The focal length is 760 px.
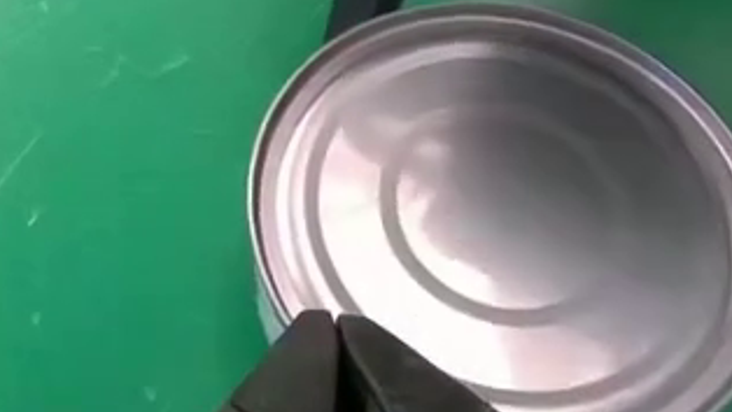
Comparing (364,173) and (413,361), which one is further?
(364,173)

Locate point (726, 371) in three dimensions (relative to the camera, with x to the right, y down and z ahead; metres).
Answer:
(0.051, 0.024, 0.115)

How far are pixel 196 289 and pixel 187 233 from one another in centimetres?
1.2

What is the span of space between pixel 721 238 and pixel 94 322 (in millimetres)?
106

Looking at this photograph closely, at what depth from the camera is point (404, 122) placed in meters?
0.131

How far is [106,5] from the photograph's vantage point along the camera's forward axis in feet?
0.563

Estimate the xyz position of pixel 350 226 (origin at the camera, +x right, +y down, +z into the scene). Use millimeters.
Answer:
(-3, 3, 123)

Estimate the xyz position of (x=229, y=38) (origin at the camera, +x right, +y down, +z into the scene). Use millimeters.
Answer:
(-32, -38, 171)

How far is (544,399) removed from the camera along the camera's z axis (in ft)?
0.367

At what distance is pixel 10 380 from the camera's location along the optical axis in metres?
0.128

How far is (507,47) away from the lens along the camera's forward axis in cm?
13.1

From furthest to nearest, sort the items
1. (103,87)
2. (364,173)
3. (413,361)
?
1. (103,87)
2. (364,173)
3. (413,361)

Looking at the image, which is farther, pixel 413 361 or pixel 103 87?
pixel 103 87

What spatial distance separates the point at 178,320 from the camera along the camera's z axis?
138 millimetres

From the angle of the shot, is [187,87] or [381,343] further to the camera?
[187,87]

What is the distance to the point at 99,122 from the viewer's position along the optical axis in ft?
0.513

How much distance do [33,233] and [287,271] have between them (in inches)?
2.29

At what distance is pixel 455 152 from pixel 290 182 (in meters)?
0.028

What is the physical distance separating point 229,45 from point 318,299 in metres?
0.078

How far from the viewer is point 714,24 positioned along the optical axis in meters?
0.190

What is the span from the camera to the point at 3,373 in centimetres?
12.9

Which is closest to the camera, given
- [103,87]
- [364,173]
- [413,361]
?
[413,361]

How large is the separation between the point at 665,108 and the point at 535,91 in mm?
20
